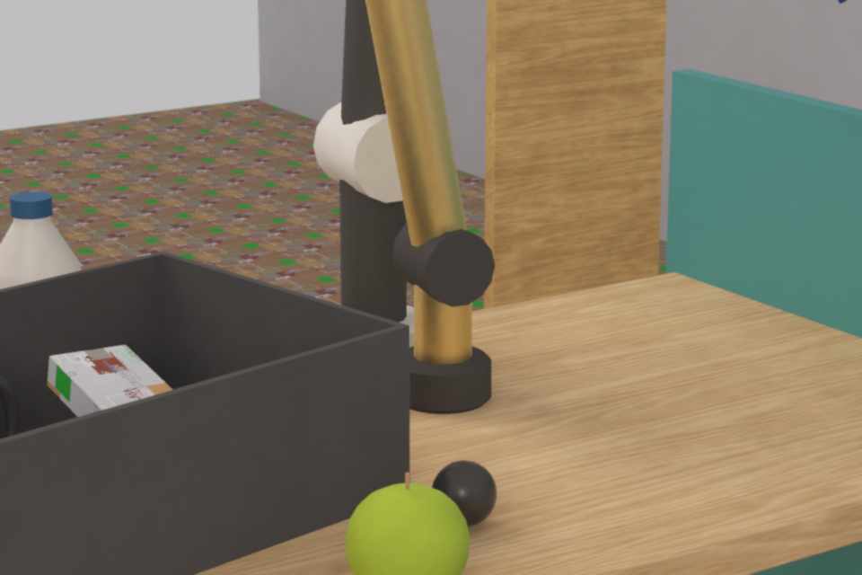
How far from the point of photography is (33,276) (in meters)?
1.55

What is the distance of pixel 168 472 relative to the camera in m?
1.31

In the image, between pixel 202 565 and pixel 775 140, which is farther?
pixel 775 140

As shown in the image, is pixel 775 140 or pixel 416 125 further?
pixel 775 140

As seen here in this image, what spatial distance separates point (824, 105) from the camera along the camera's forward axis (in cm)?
181.4

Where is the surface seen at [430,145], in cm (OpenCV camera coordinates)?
(0.0, -10.2, 157.9)

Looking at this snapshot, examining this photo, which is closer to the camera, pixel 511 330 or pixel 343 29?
pixel 511 330

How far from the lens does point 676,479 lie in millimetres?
1502

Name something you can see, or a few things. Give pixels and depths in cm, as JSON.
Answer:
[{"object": "ball", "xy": [468, 489], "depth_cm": 139.7}]

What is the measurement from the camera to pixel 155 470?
1307mm

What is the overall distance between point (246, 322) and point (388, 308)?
0.651 ft

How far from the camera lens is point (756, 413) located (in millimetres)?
1632

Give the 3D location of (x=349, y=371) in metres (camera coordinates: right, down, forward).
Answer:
(-0.052, 0.054, 1.406)

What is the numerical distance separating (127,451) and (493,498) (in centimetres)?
25.2

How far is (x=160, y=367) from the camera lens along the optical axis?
1.63 m

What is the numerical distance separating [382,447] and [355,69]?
0.36 m

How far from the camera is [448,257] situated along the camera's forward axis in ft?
5.24

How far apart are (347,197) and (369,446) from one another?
32.3cm
